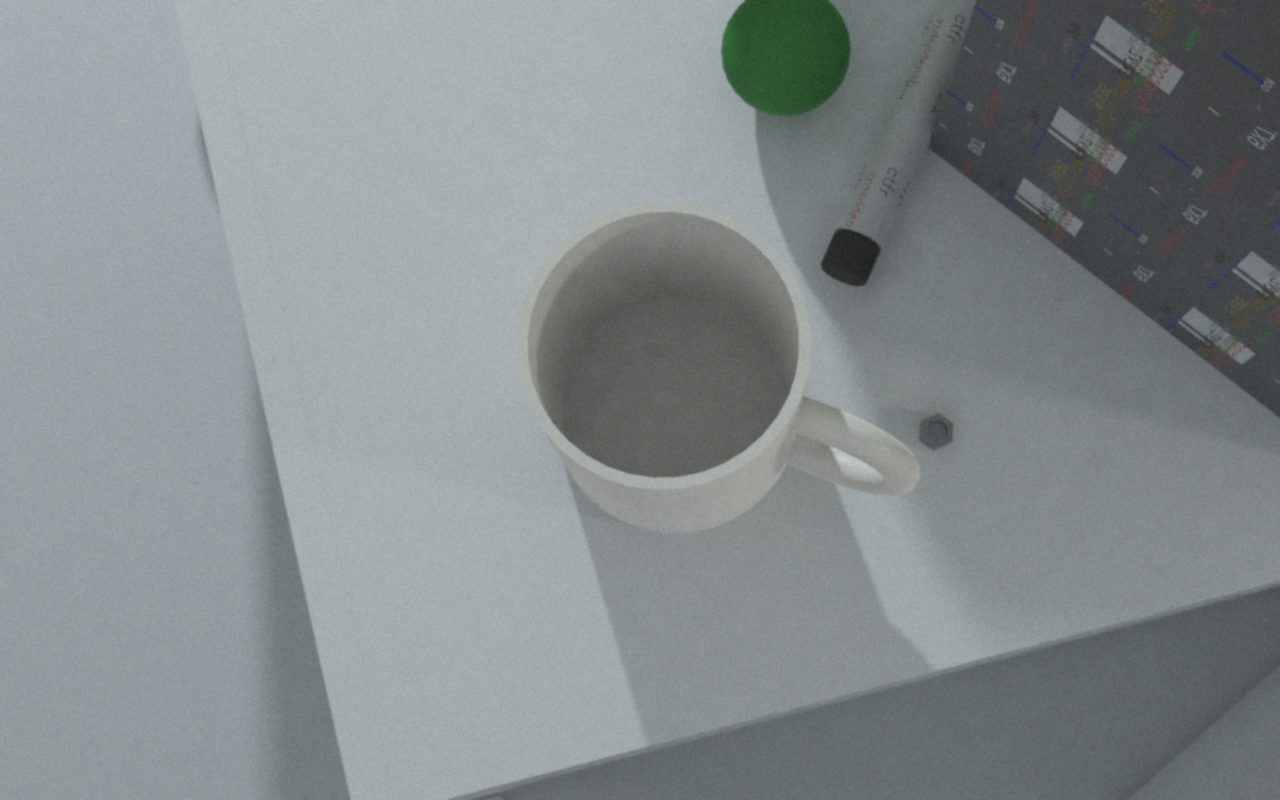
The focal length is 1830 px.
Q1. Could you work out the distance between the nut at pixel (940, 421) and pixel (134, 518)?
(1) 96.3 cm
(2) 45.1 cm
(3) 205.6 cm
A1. 2

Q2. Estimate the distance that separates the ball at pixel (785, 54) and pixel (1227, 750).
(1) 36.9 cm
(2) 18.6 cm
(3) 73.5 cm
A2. 1

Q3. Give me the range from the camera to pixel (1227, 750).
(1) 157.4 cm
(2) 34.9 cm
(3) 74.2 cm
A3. 3

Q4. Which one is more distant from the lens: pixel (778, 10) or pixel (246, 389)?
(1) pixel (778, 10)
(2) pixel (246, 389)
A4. 2

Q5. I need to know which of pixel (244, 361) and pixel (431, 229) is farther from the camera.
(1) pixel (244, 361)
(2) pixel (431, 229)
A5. 1

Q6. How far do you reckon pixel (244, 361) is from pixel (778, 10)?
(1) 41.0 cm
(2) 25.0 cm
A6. 1

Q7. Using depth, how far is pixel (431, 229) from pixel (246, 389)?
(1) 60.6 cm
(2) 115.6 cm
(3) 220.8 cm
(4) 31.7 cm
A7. 4

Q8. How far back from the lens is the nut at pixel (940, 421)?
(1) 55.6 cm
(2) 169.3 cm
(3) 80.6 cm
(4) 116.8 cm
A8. 1

